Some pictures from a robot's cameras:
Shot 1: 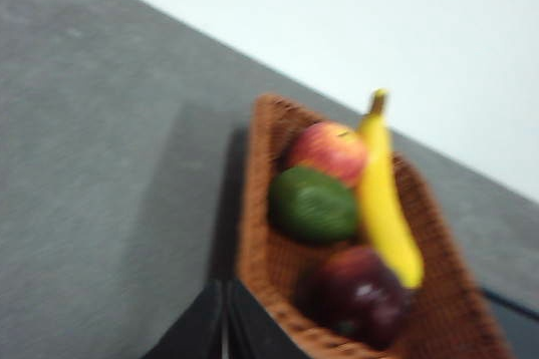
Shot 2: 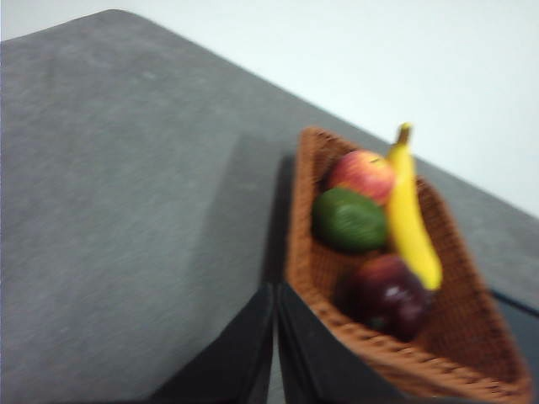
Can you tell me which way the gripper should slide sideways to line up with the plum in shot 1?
Right.
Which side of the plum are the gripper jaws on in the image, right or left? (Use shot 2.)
Left.
